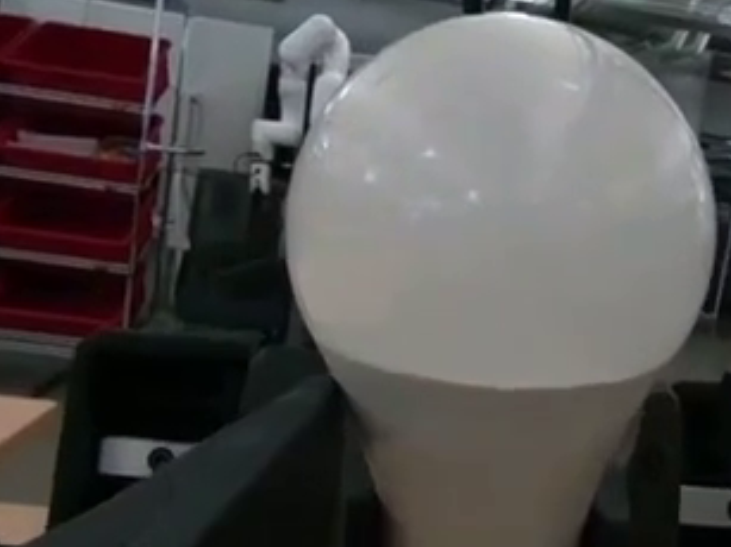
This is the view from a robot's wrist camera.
pixel (x=589, y=498) camera depth ... 106 millimetres.
dist pixel (x=20, y=198) to pixel (x=491, y=538) ... 3324 millimetres.
pixel (x=701, y=495) camera range ... 200 millimetres.
pixel (x=491, y=538) depth ... 104 millimetres.
